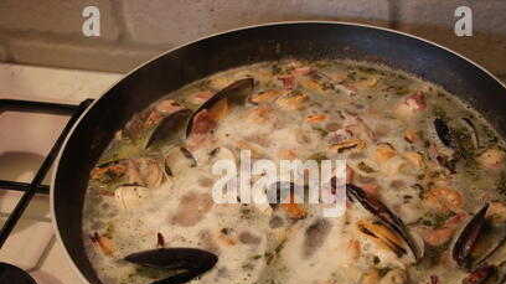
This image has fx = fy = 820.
the frying pan at 274,51 to the mussel at 174,262 straight line: 20.4 cm
the surface at 349,269 to the surface at 423,179 straight line: 8.6 cm
measured depth of the mussel at 174,262: 48.5 cm
closest to lens, the frying pan or the surface at 423,179: the surface at 423,179
the surface at 287,236 depth: 49.7 cm
the surface at 349,269 depth: 47.7 cm
estimated depth of the surface at 475,138: 54.0 cm
